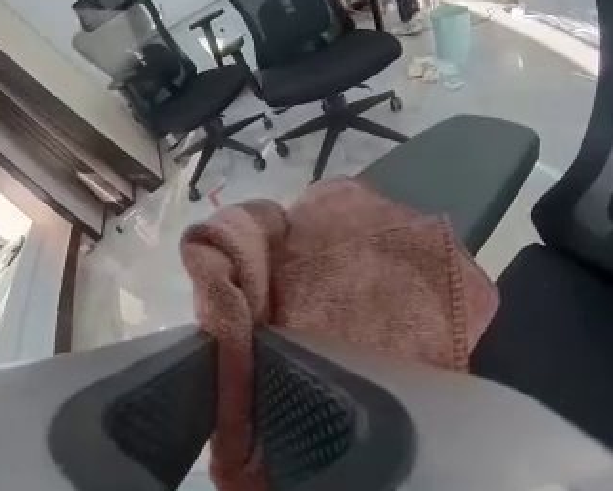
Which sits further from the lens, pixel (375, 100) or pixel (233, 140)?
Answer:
pixel (233, 140)
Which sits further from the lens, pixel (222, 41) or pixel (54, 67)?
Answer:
pixel (222, 41)
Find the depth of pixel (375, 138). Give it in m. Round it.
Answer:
1.3
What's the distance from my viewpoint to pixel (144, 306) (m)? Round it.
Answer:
1.2
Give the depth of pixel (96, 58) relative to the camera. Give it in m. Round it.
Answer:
1.0
